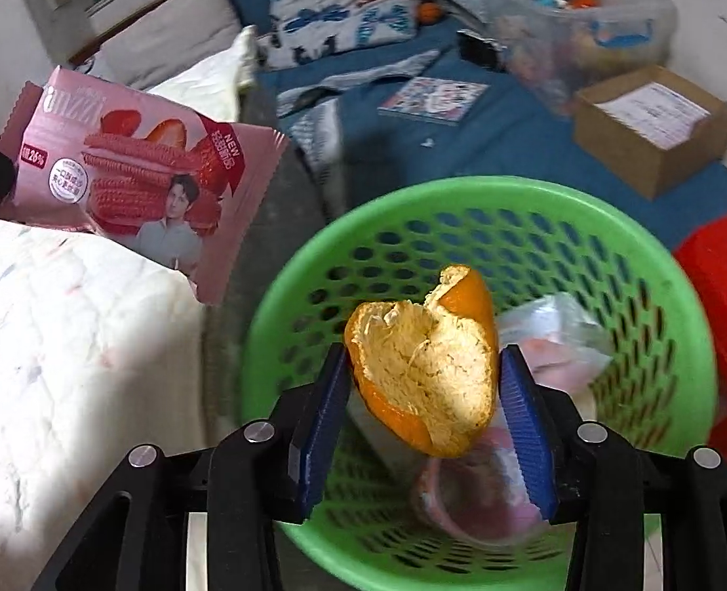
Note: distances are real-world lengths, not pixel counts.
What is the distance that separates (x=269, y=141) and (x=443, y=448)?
132 mm

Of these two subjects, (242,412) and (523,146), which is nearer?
(242,412)

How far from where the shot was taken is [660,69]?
0.557m

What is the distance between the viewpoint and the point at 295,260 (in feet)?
0.885

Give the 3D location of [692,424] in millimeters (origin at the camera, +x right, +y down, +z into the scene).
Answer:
(154, 69, 140)

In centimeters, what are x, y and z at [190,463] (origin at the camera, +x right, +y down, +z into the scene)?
(-4.1, 3.9, 8.1)

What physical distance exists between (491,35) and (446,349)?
3.275 feet

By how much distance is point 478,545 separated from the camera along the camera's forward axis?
0.218 meters

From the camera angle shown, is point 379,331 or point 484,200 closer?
point 379,331

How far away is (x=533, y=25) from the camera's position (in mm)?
595

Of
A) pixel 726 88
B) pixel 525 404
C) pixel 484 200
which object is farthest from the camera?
pixel 726 88

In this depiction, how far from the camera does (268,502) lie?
2.80 inches

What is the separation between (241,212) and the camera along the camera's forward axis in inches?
6.11

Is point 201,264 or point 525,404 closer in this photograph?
point 525,404

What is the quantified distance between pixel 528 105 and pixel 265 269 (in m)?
0.693

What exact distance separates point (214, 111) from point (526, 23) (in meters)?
0.631

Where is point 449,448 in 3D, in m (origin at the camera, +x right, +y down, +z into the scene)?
(0.023, 0.044, 0.107)

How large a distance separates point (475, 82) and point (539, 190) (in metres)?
0.735

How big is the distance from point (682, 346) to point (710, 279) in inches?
10.73

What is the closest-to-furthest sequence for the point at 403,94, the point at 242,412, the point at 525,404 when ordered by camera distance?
the point at 525,404
the point at 242,412
the point at 403,94

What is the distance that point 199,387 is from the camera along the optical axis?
0.199 meters

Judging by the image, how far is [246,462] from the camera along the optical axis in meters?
0.073

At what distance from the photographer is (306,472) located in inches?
3.00
